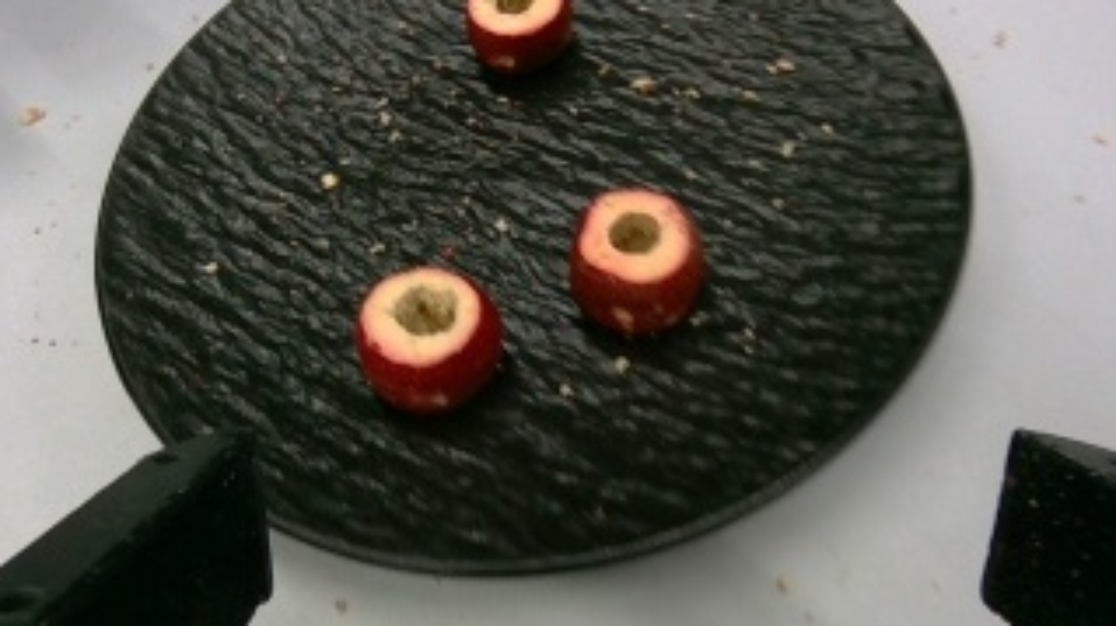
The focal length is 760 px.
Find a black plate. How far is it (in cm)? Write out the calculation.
Location: (624, 438)
Opposite edges: (99, 272), (956, 272)
Apparent span = 956 - 99 = 857 px
Actual span ≈ 19.3 cm
Depth = focal length * actual span / apparent span = 760 * 19.3 / 857 = 17.1 cm
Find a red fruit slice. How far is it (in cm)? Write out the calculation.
Location: (428, 330)
Opposite edges: (358, 339), (502, 339)
Apparent span = 502 - 358 = 144 px
Actual span ≈ 2.9 cm
Depth = focal length * actual span / apparent span = 760 * 2.9 / 144 = 15.3 cm
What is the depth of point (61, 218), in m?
0.220
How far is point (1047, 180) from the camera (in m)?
0.192
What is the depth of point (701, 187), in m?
0.189
